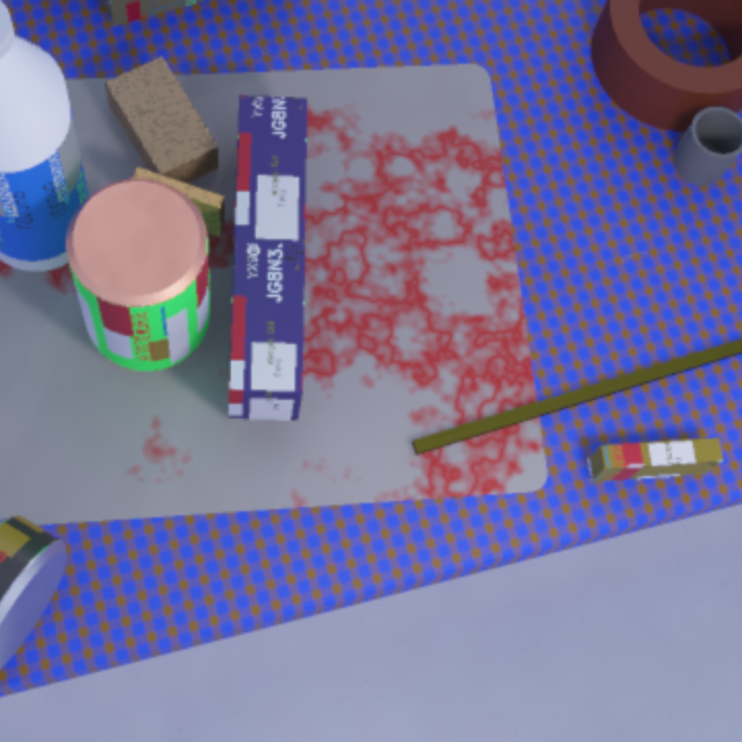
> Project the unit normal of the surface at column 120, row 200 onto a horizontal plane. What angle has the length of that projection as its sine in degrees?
0°.
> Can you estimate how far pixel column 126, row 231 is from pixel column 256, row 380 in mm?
109mm.
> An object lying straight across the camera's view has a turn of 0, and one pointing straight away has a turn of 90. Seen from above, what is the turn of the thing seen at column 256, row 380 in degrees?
90°.
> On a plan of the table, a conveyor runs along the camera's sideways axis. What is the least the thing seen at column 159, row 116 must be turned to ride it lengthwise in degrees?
59°.
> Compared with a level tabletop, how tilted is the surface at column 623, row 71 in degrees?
90°.
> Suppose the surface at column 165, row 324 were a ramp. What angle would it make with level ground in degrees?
90°.
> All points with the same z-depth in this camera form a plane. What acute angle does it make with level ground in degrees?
20°.
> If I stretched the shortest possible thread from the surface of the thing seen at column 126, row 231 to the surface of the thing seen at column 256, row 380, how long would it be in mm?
13mm.
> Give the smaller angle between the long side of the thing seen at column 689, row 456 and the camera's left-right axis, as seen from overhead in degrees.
6°.
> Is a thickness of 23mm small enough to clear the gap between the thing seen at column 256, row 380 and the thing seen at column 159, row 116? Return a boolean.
False
